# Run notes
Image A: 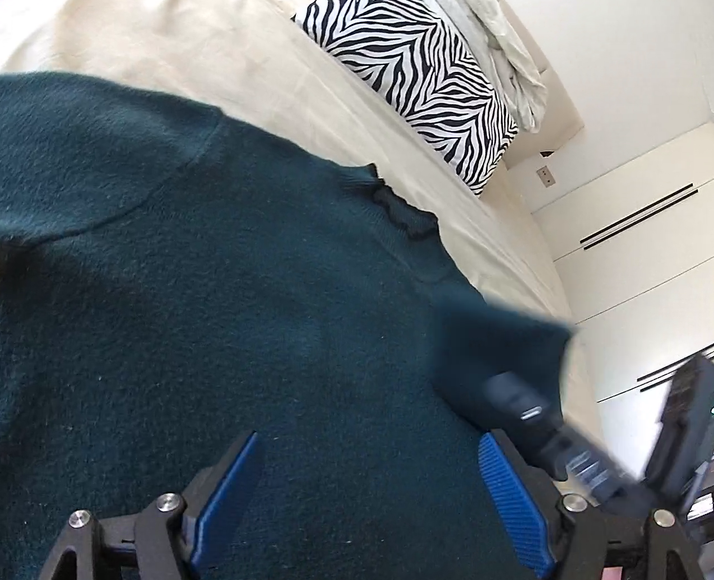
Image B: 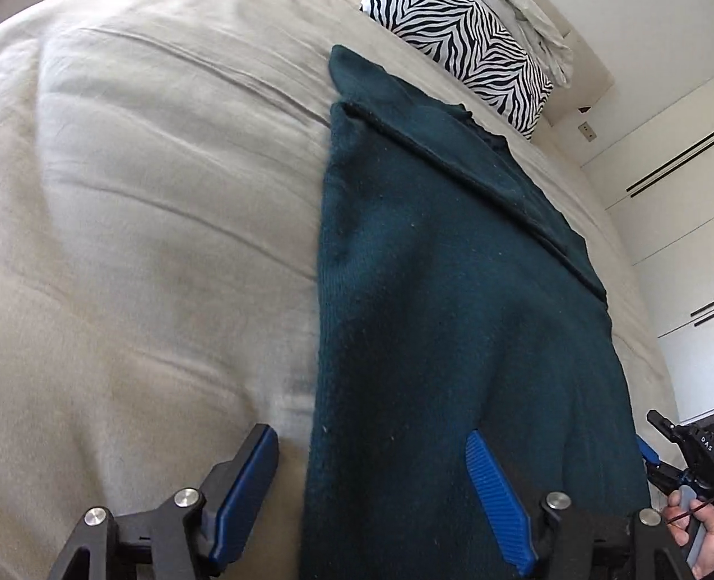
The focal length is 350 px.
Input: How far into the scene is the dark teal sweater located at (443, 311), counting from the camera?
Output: 204 mm.
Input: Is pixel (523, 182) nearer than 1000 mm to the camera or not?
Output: Yes.
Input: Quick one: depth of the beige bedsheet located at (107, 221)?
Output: 118 mm.
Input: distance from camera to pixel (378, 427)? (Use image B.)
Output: 139 mm.
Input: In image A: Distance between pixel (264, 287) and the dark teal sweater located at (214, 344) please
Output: 44 mm.
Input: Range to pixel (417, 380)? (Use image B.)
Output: 165 mm.
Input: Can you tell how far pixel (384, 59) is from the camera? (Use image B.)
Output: 443 mm.
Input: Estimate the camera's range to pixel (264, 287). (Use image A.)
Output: 170 mm.
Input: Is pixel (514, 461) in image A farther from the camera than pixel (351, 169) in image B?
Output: No.
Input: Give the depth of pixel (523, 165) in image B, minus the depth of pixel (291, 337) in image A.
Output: 431 mm.
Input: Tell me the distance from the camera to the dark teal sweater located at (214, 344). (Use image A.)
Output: 135 mm.
